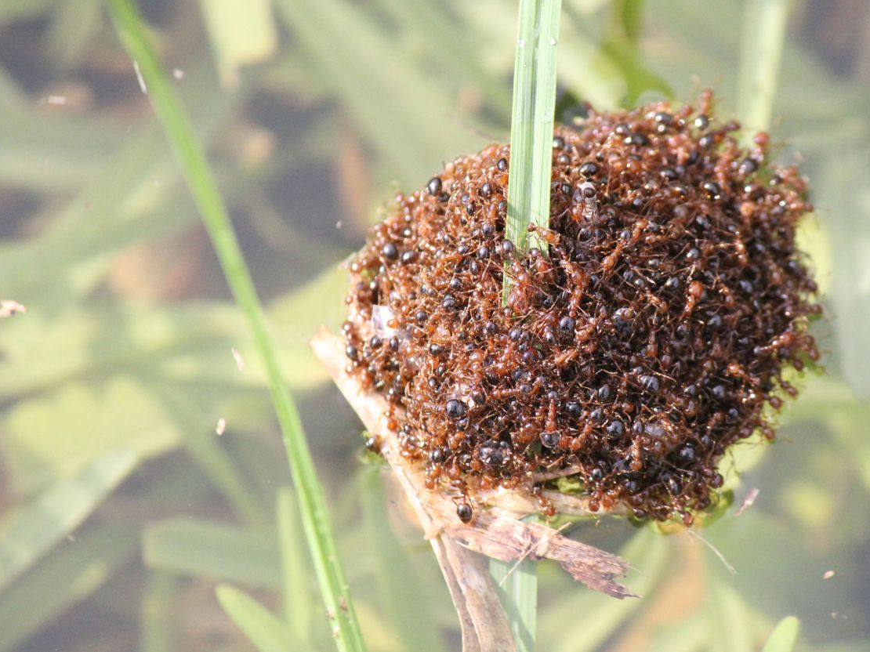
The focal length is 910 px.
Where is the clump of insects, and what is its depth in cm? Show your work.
Pixel: (590, 316)
Endpoints: (364, 385), (795, 250)
Size in the image = √((795 - 364)² + (385 - 250)²) = 452 px
Actual size ≈ 5.2 cm
Depth = focal length × actual size / size in the image = 910 × 5.2 / 452 = 10.5 cm
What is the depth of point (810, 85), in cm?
16.7
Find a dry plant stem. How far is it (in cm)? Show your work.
Pixel: (480, 531)
Endpoints: (310, 344), (631, 596)
Size in the image = √((631 - 310)² + (596 - 344)²) = 408 px
Actual size ≈ 5.0 cm
Depth = focal length × actual size / size in the image = 910 × 5.0 / 408 = 11.2 cm
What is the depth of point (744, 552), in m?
0.137
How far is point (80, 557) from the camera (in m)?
0.145
